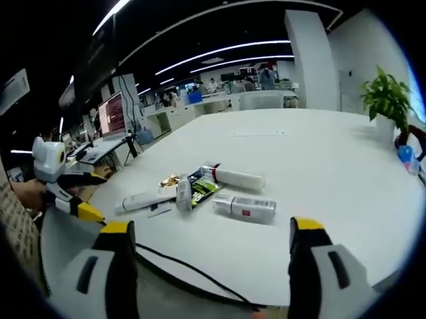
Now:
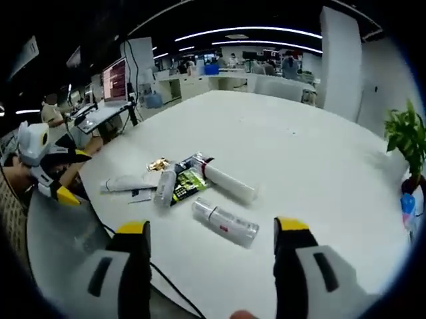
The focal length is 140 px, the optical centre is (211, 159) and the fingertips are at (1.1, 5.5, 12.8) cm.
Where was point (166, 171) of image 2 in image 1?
[181, 181]
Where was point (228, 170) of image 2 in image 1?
[235, 169]
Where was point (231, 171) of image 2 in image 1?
[238, 169]
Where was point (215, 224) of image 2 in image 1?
[237, 213]
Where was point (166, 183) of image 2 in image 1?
[184, 190]
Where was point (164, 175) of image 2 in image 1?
[180, 184]
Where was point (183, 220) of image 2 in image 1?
[206, 217]
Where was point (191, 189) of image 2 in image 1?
[206, 193]
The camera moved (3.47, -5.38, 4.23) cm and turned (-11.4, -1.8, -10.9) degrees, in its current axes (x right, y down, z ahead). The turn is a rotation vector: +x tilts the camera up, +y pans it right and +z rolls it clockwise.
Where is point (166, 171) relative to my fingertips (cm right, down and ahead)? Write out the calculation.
Match in image 1: (181, 181)
Lens distortion: small
Without the rotation = (181, 181) rotated by (11.4, 1.8, 10.9) degrees = (185, 148)
Parallax in y = 148 - 171 = -23 px
Pixels from centre = 148 - 159 = -11 px
Depth = (focal length * move down - pixels from centre * move ahead) / parallax = (140 * (-5.38) - (-11) * 4.23) / (-23) = (-753.2 - (-46.53)) / (-23) = -706.67 / (-23) = 30.7 cm
Right of the camera: about -10.2 cm
Down from the camera: about 2.7 cm
From the fingertips = (right, down, depth) - fingertips = (-10.2, 2.7, 30.7) - (1.1, 5.5, 12.8) = (-11.3, -2.8, 17.9) cm
Is that point where the fingertips would close? no
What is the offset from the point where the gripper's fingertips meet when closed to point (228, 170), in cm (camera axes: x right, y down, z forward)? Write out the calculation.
Match in image 1: (235, 169)
Lens distortion: small
Without the rotation = (235, 169) rotated by (11.4, 1.8, 10.9) degrees = (240, 146)
Parallax in y = 146 - 170 = -24 px
Pixels from centre = 146 - 159 = -13 px
Depth = (focal length * move down - pixels from centre * move ahead) / parallax = (140 * (-5.38) - (-13) * 4.23) / (-24) = (-753.2 - (-54.99)) / (-24) = -698.21 / (-24) = 29.1 cm
Right of the camera = (x - centre x) * depth / focal length = (228 - 211) * 29.1 / 140 = 3.5 cm
Down from the camera = (y - centre y) * depth / focal length = (170 - 159) * 29.1 / 140 = 2.3 cm
From the fingertips = (right, down, depth) - fingertips = (3.5, 2.3, 29.1) - (1.1, 5.5, 12.8) = (2.4, -3.2, 16.3) cm
Is that point where the fingertips would close? no
